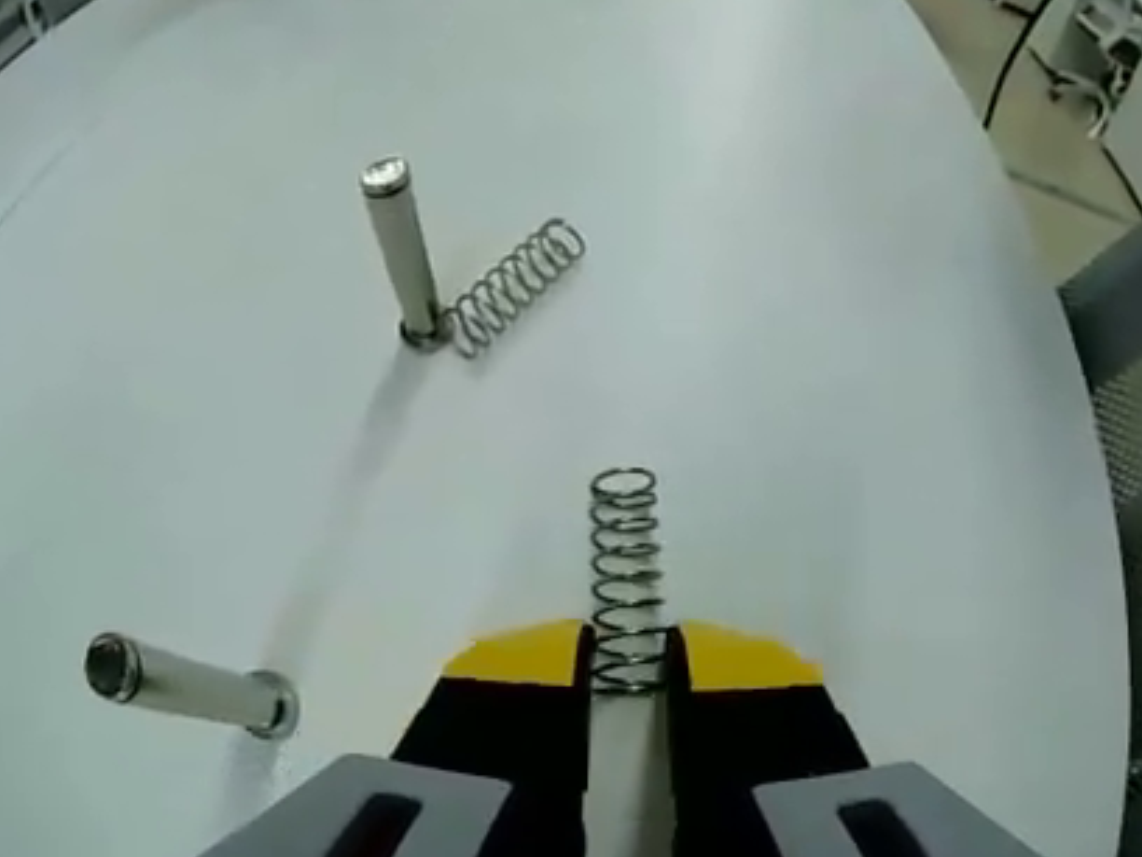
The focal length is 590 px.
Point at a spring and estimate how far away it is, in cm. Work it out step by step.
Position in the image: (622, 564)
Edge pixels: (590, 582), (663, 580)
Apparent size = √((663 − 590)² + (582 − 580)²) = 73 px
True size ≈ 1.7 cm
Distance = focal length × true size / apparent size = 590 × 1.7 / 73 = 13.7 cm
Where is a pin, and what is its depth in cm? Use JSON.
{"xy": [398, 250], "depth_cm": 13.5}
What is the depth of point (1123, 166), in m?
1.793
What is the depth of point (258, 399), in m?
0.147
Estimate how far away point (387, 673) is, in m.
0.109
